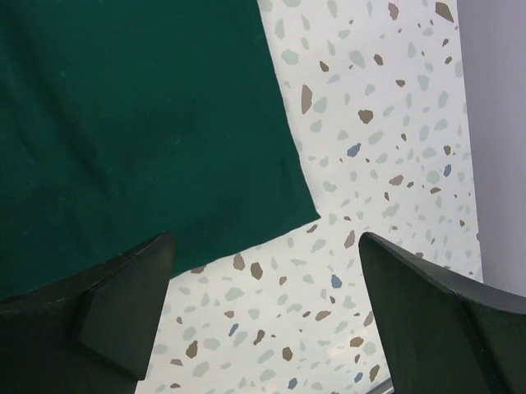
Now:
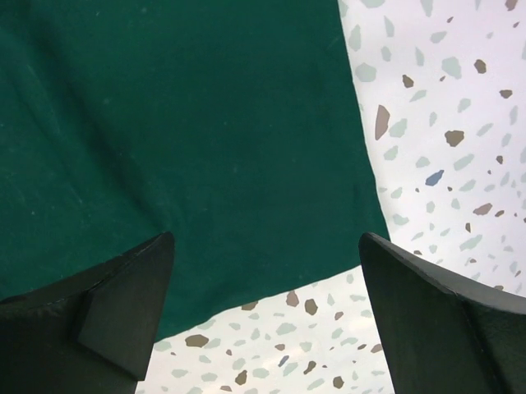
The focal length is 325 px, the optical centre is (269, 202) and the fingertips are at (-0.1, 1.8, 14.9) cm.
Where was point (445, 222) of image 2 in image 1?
[367, 191]
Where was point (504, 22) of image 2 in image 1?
[391, 28]
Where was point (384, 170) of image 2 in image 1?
[312, 140]
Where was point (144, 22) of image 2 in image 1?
[101, 13]
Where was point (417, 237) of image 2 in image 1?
[345, 204]
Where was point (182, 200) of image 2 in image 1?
[130, 167]
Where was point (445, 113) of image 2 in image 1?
[356, 95]
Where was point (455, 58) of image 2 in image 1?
[359, 52]
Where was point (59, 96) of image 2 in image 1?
[18, 63]
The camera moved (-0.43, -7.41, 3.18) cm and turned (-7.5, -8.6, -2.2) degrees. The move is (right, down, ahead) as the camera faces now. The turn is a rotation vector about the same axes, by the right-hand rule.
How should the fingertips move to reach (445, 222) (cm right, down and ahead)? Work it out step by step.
Match in image 1: (367, 191)
Lens distortion: small
Corrected for the turn = (367, 191) rotated by (7.5, 8.6, 2.2) degrees = (426, 151)
Disparity in y = 151 - 222 = -71 px
Pixels from centre = 151 - 202 = -51 px
Depth = (focal length · move down - pixels from centre · move ahead) / disparity = (325 · (-7.41) - (-51) · 3.18) / (-71) = (-2408.25 - (-162.18)) / (-71) = -2246.07 / (-71) = 31.6 cm
Right of the camera ≈ 17.3 cm
Down from the camera ≈ 2.1 cm
Offset = (right, down, depth) - fingertips = (17.3, 2.1, 31.6) - (-0.1, 1.8, 14.9) = (17.4, 0.3, 16.7) cm
Would closing now pinch that exact spot? no
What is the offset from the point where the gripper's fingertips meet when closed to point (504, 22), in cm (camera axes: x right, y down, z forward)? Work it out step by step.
Match in image 1: (391, 28)
Lens distortion: small
Corrected for the turn = (391, 28) rotated by (7.5, 8.6, 2.2) degrees = (474, -41)
Disparity in y = -41 - 22 = -63 px
Pixels from centre = -41 - 202 = -243 px
Depth = (focal length · move down - pixels from centre · move ahead) / disparity = (325 · (-7.41) - (-243) · 3.18) / (-63) = (-2408.25 - (-772.74)) / (-63) = -1635.51 / (-63) = 26.0 cm
Right of the camera ≈ 19.1 cm
Down from the camera ≈ -14.6 cm
Offset = (right, down, depth) - fingertips = (19.1, -14.6, 26.0) - (-0.1, 1.8, 14.9) = (19.2, -16.4, 11.1) cm
Would closing now pinch that exact spot? no
